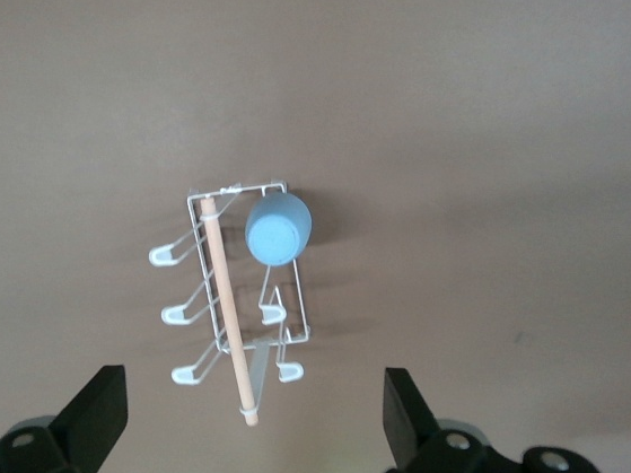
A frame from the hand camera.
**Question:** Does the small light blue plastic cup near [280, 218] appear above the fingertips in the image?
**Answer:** yes

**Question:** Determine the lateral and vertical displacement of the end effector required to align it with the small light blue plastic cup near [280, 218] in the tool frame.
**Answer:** 0.008 m right; 0.048 m up

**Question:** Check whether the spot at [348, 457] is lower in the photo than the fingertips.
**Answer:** yes

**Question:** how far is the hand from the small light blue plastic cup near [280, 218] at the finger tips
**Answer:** 0.280 m

